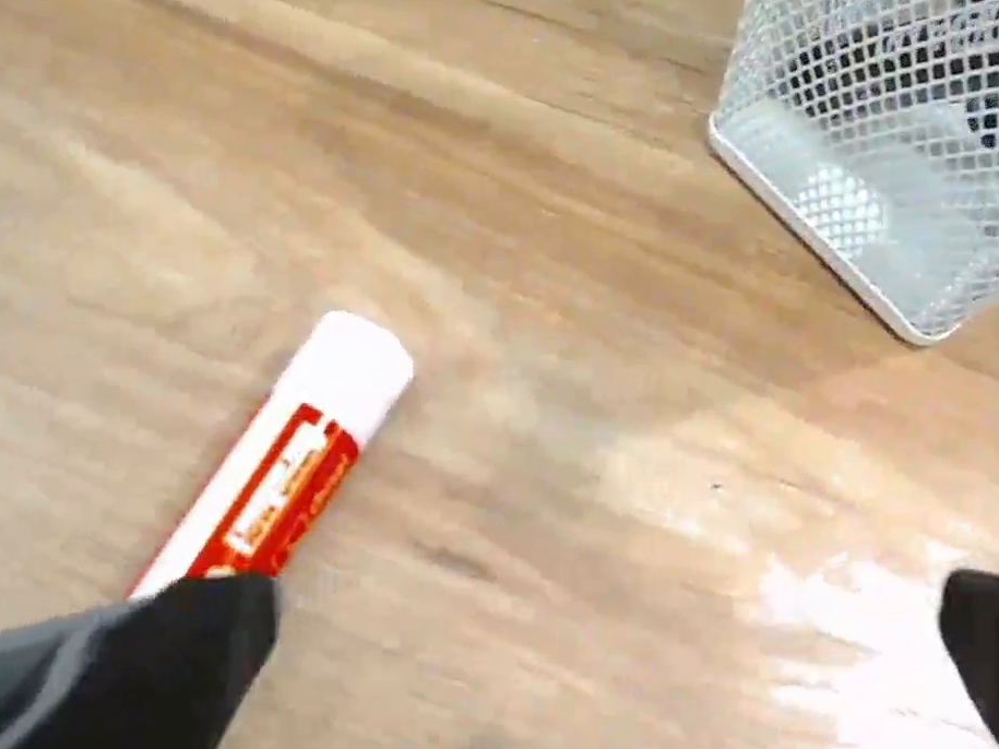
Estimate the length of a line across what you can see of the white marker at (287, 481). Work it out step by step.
True span ≈ 1.7 cm
Edges: (233, 444), (324, 507)
Apparent span = √((324 − 233)² + (507 − 444)²) = 111 px
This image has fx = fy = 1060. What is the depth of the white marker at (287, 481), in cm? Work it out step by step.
Depth = focal length × true span ÷ apparent span = 1060 × 1.7 ÷ 111 = 16.2 cm
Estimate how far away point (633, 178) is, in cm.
22.5
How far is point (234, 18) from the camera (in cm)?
21.8
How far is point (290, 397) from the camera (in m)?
0.16
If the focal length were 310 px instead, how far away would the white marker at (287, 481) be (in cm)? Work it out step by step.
Depth = focal length × true span ÷ apparent span = 310 × 1.7 ÷ 111 = 4.7 cm
